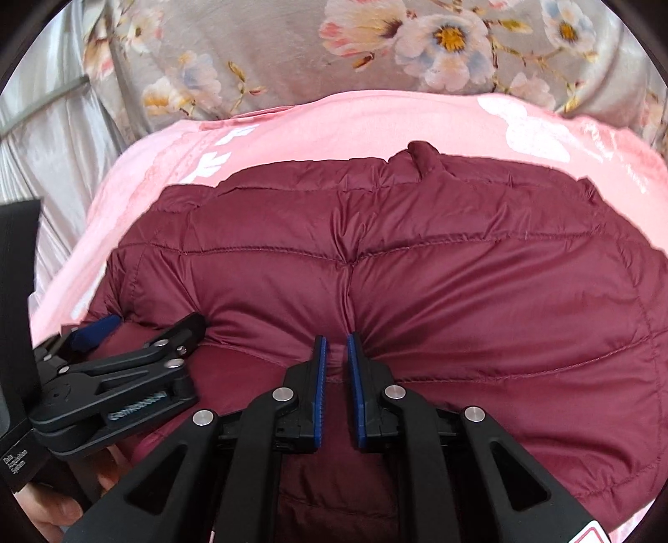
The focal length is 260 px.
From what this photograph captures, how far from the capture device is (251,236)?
0.152 metres

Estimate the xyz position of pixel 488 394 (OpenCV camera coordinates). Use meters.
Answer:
(0.063, 0.047, 0.085)

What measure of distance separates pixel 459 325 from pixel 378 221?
69mm

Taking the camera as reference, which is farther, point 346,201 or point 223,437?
point 346,201

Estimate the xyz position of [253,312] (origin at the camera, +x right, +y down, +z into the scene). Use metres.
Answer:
(-0.046, 0.018, 0.139)

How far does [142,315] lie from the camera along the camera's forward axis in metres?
0.153

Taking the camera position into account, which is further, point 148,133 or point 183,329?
point 148,133

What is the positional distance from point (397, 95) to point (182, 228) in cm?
47.9

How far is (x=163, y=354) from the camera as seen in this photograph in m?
0.109

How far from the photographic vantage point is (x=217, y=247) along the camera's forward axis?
15.5 centimetres

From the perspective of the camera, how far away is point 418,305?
0.113 metres

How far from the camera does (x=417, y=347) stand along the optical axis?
0.110 metres

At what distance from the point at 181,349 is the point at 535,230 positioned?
0.209 m

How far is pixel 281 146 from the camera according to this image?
38.0 cm

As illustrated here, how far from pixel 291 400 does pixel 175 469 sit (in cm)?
4.3

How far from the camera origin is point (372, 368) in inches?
3.65

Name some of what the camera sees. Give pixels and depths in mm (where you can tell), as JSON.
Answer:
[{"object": "blanket", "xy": [325, 125], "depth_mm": 383}, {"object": "jacket", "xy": [438, 258], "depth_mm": 118}, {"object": "sheet", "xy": [266, 45]}]

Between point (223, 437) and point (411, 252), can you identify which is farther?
point (411, 252)
